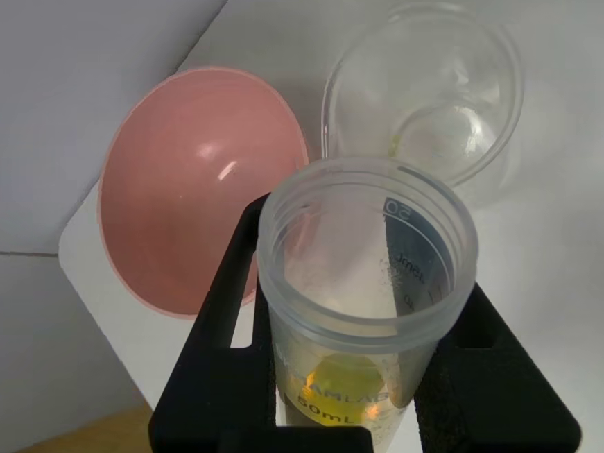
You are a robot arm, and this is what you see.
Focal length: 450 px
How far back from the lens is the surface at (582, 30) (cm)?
27.3
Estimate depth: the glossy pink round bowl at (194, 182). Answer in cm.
33.7
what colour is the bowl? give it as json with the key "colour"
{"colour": "pink"}
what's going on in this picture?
a black gripper is holding a clear plastic tube with some yellow at the bottom above a white surface, with a pink bowl and a clear round container nearby.
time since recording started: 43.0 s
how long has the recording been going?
43.0 seconds
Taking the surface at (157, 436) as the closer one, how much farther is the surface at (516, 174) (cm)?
21.4
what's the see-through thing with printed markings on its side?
it's a clear plastic 50 ml tube with an open top.
